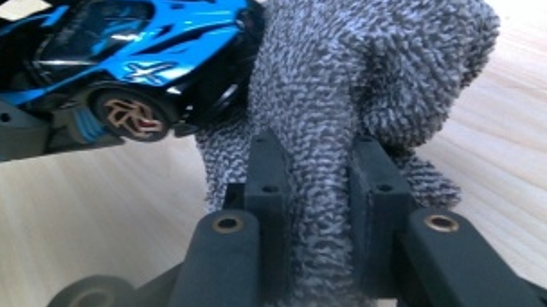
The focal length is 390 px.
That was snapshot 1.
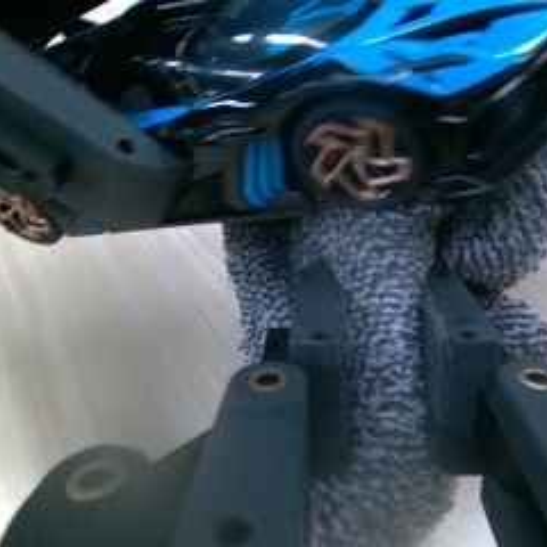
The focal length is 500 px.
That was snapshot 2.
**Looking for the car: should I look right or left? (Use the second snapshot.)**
Right.

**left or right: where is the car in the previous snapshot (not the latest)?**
Left.

